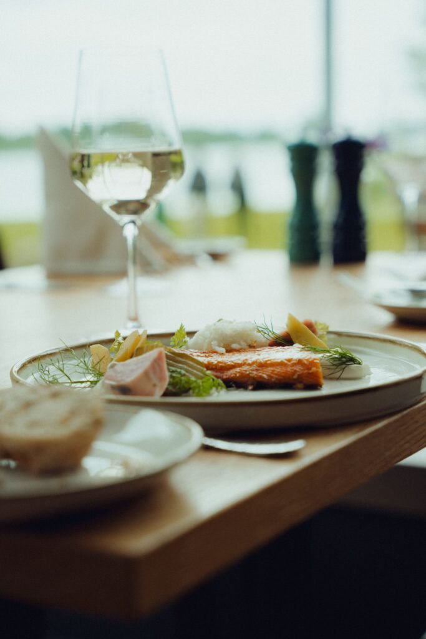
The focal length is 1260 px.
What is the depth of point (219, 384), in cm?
78.9
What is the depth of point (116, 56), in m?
0.988
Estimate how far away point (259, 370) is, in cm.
79.3
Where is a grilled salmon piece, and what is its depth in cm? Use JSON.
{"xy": [263, 366], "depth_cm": 79.6}
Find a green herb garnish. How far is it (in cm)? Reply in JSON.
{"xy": [69, 370], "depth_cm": 83.7}
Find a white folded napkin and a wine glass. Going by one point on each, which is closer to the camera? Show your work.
White folded napkin: at (91, 226), depth: about 154.4 cm
Wine glass: at (126, 141), depth: about 100.7 cm
Depths: 100.7 < 154.4
Answer: wine glass
